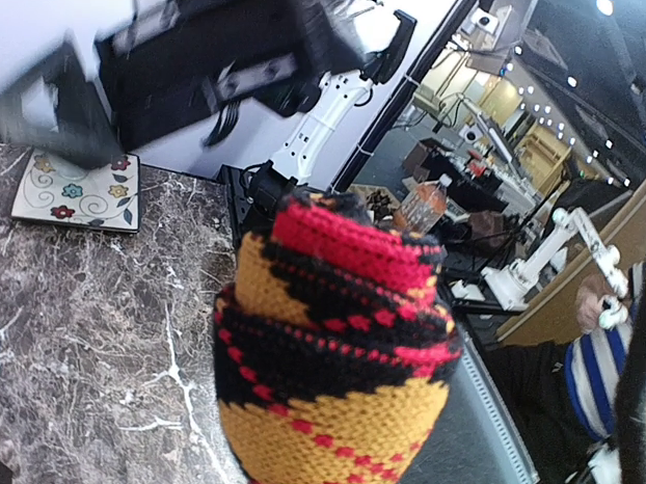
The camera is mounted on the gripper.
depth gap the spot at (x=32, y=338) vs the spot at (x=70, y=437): 2 inches.
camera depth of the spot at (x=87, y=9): 17 inches.
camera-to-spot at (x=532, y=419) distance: 32 inches.
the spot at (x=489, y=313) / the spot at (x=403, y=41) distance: 30 inches.
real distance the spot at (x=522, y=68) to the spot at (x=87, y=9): 222 inches.
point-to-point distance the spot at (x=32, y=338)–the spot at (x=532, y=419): 45 inches.
